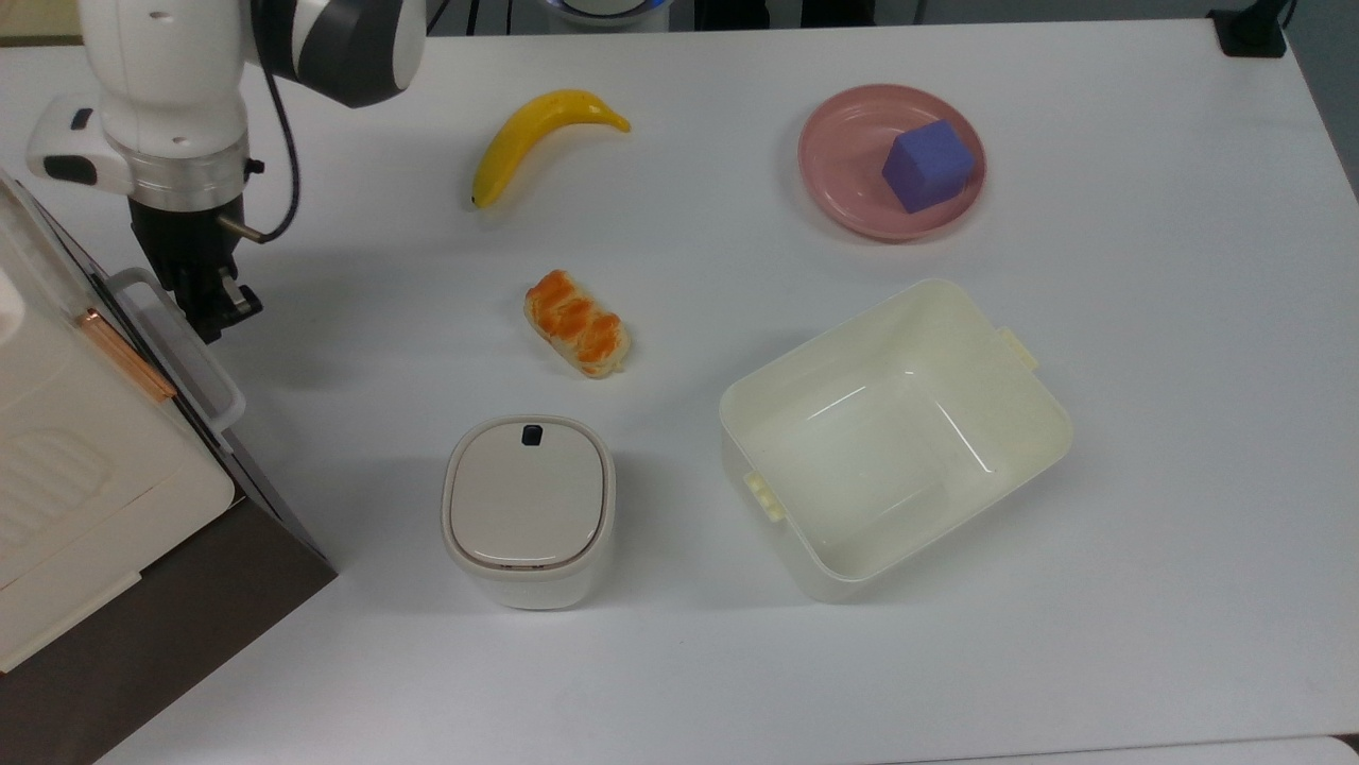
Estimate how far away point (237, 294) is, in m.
0.711
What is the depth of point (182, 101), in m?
0.565
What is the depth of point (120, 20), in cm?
52.2
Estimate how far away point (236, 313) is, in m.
0.709
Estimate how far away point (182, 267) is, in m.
0.701
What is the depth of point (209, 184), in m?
0.623
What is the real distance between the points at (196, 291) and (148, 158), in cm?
15.4
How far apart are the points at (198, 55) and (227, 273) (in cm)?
19.8
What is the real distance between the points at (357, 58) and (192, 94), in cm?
10.1
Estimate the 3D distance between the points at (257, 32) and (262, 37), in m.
0.004
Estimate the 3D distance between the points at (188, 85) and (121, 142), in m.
0.069
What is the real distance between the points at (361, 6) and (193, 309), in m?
0.294
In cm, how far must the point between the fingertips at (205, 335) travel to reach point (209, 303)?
5.1
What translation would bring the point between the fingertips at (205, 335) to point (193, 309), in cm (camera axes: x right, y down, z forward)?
1.5, -1.8, -4.9
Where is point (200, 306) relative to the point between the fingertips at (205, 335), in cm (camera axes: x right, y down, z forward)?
2.2, -2.0, -5.3
